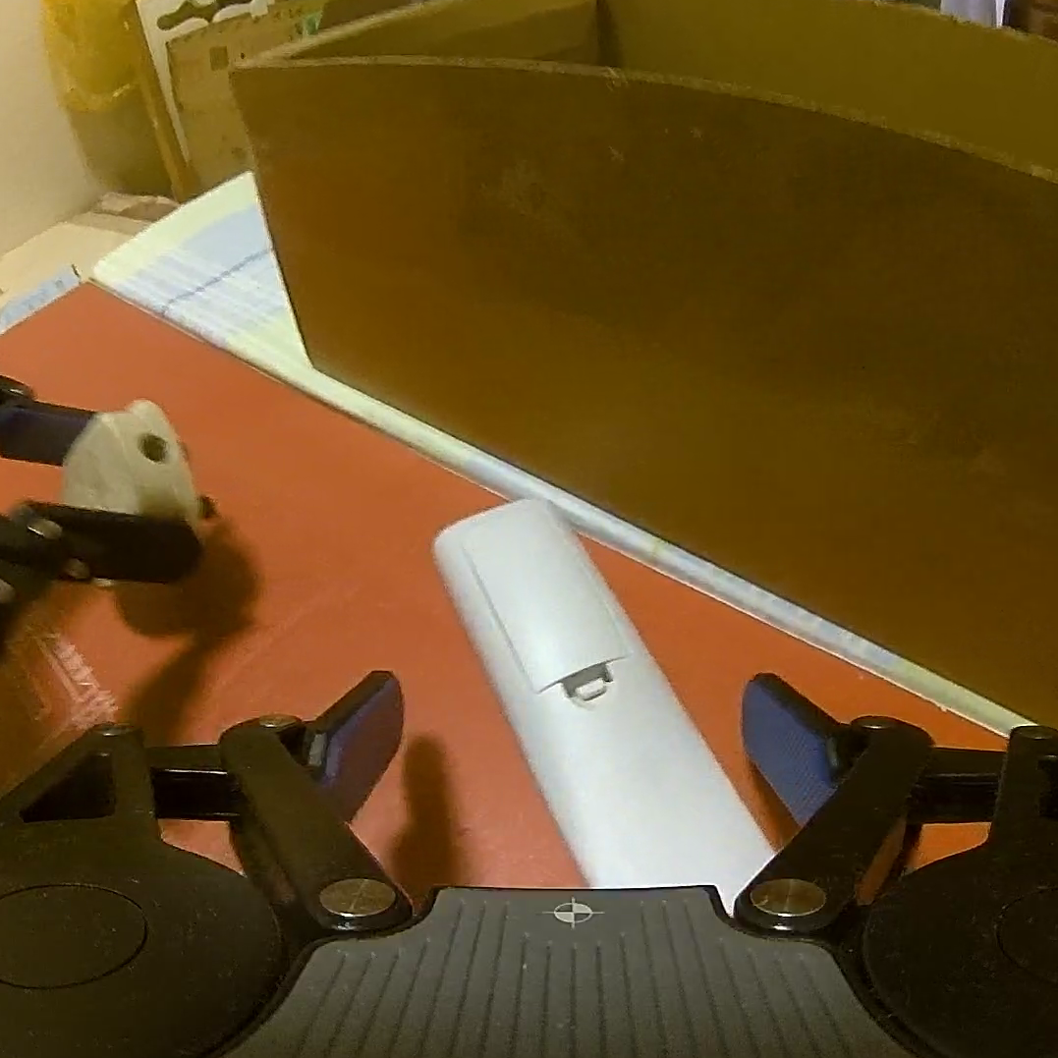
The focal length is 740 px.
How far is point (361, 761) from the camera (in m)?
0.11
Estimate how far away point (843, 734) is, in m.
0.10
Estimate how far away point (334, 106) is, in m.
0.17
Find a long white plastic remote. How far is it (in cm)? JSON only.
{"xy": [574, 666], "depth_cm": 16.2}
